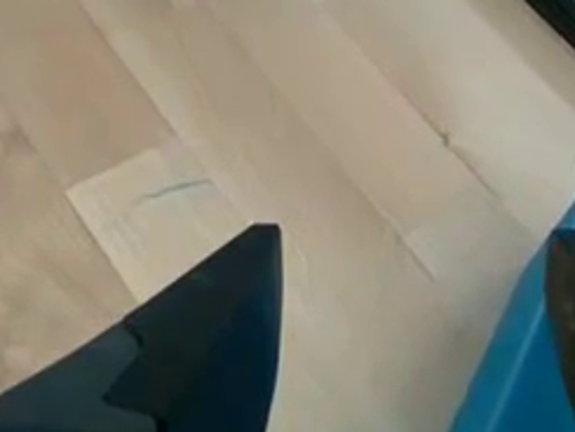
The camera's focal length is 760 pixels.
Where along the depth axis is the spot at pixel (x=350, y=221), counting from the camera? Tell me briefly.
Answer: Around 280mm.
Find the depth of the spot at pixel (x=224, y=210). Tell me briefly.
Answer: It's 271mm away.
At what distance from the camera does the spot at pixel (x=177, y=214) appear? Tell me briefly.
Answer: Looks like 267mm.
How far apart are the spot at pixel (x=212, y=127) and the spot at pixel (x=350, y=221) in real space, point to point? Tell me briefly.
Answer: The distance is about 63mm.
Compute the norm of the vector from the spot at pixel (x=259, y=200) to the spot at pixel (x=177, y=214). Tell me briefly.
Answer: Close to 30mm.
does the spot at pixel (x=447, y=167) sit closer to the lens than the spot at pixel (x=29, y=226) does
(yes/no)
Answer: no
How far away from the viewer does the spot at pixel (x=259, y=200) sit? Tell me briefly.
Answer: About 277mm.
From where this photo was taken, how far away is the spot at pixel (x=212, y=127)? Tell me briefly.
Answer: Maybe 288mm.
